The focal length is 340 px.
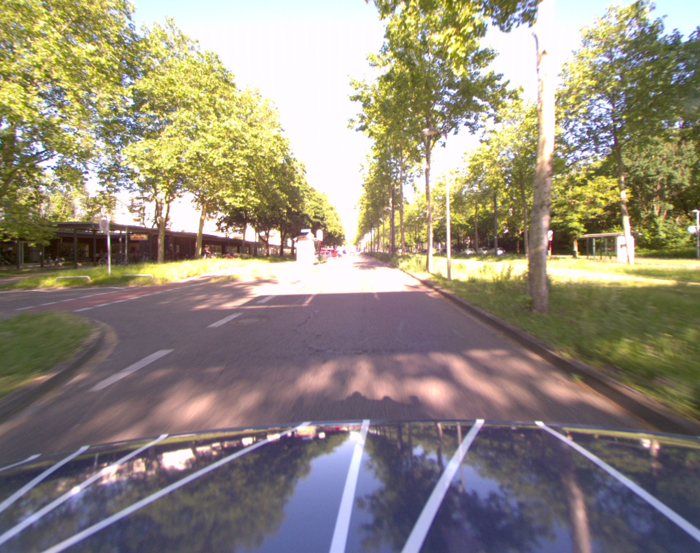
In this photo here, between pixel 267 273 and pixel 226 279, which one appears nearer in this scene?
pixel 226 279

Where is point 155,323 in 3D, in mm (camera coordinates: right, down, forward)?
(-4596, 1079, 8352)

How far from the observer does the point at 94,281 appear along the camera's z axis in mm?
17333

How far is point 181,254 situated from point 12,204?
24.0 metres

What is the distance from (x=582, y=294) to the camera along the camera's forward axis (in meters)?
7.25

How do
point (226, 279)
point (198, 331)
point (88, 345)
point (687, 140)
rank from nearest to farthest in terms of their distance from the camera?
1. point (88, 345)
2. point (198, 331)
3. point (226, 279)
4. point (687, 140)

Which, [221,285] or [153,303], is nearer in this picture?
[153,303]

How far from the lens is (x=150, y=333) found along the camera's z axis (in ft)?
24.2

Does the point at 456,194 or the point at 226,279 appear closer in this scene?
the point at 226,279

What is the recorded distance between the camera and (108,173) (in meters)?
27.6

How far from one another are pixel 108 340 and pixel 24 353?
1.37 m

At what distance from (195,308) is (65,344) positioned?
4.24 m

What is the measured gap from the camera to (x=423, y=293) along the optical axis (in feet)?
38.6

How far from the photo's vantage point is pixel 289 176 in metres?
32.0

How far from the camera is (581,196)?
38.1 meters

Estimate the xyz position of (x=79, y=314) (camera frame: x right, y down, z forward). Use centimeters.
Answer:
(-750, 102, 988)

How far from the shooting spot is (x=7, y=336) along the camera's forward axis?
21.7 feet

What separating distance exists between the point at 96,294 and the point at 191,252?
3103cm

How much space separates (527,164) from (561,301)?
2566 centimetres

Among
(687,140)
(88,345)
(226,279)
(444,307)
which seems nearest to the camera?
(88,345)

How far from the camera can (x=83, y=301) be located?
12.5 meters

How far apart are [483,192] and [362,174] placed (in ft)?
50.5

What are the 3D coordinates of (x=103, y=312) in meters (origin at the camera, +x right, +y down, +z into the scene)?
(-7.02, 0.98, 10.13)
